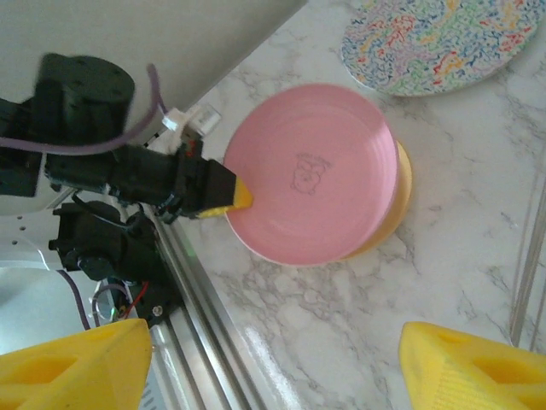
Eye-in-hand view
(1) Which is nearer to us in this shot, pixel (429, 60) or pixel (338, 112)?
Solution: pixel (338, 112)
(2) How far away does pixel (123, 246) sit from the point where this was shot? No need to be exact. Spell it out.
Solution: forty-five centimetres
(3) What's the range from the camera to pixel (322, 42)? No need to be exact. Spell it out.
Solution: fifty-seven centimetres
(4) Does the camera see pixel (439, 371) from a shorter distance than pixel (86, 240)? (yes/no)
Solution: yes
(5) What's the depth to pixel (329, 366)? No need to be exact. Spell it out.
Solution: thirty-five centimetres
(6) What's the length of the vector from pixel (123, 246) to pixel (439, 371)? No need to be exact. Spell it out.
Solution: forty-four centimetres
